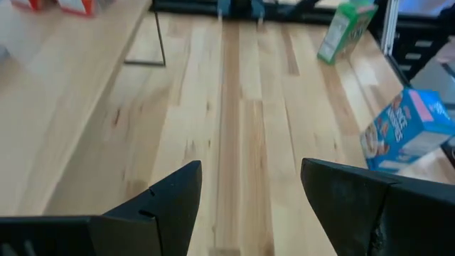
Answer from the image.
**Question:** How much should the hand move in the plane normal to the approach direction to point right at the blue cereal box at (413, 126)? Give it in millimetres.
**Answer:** 227 millimetres to the right / 41 millimetres down

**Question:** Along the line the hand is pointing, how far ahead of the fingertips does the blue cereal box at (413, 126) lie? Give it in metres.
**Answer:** roughly 0.183 metres

